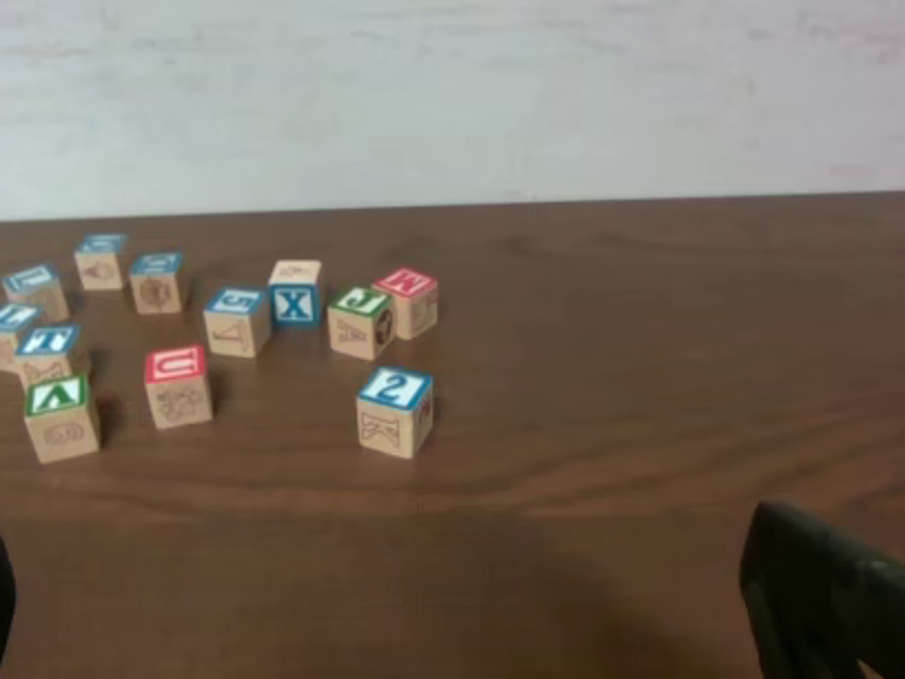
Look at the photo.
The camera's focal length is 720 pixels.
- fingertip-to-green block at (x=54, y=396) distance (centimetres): 31
